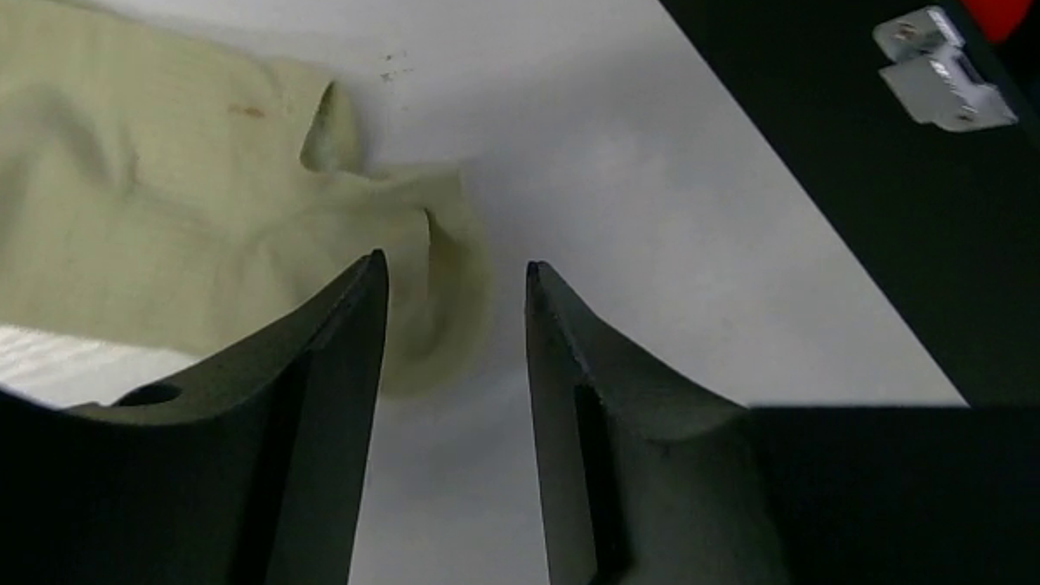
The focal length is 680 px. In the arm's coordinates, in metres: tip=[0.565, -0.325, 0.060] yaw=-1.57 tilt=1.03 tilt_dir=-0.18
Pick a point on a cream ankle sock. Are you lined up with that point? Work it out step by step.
Cream ankle sock: at (157, 172)
Spot straight below the gripper: (434, 274)
Error right in the image ≈ -0.067 m
Error up in the image ≈ 0.023 m
Image right, in the arm's axes = (cos(yaw), sin(yaw)) = (cos(-1.57), sin(-1.57)) = (0.001, -1.000)
Image up, in the arm's axes = (-sin(yaw), cos(yaw)) = (1.000, 0.001)
Move = error right × image right + error up × image up = -0.067 × (0.001, -1.000) + 0.023 × (1.000, 0.001) = (0.023, 0.067) m
New position = tip + move = (0.565, -0.325) + (0.023, 0.067) = (0.588, -0.258) m
Distance to move = √(0.023² + 0.067²) = 0.071 m
Lined up (within 0.02 m)? 0.071 ≥ 0.02, so no
